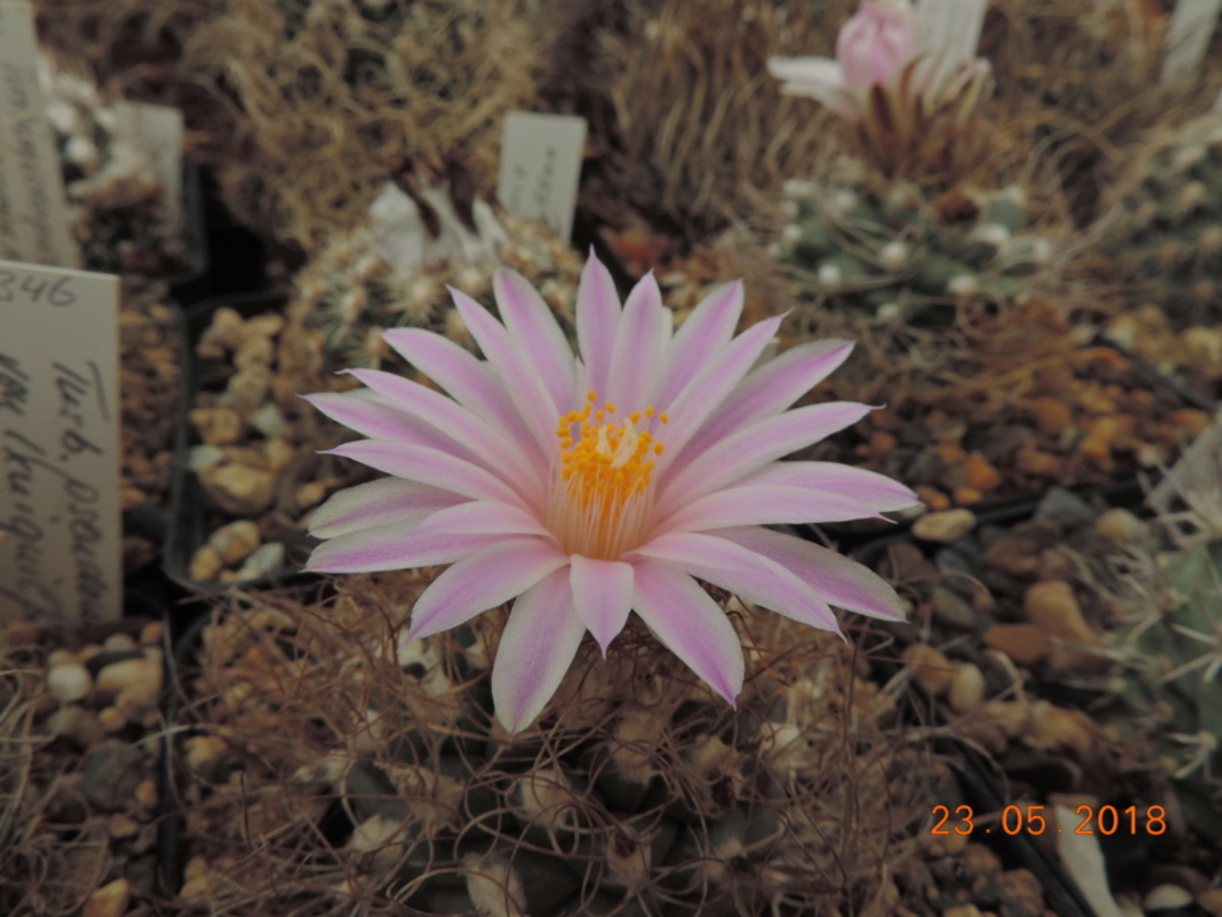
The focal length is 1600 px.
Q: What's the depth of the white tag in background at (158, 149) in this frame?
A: About 183 millimetres.
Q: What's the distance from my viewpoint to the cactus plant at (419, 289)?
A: It's about 138 millimetres away.
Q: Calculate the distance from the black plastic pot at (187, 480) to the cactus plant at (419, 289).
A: Around 32 millimetres, point to point.
